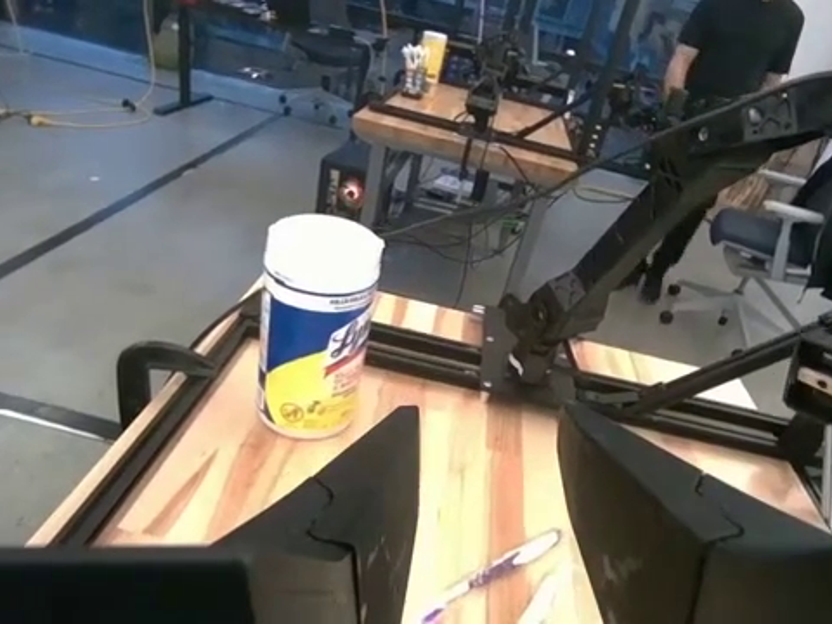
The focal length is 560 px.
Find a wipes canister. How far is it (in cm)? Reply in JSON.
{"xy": [323, 259], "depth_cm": 49.4}
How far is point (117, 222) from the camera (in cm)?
262.4
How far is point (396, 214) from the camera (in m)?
2.943
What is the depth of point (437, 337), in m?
0.778
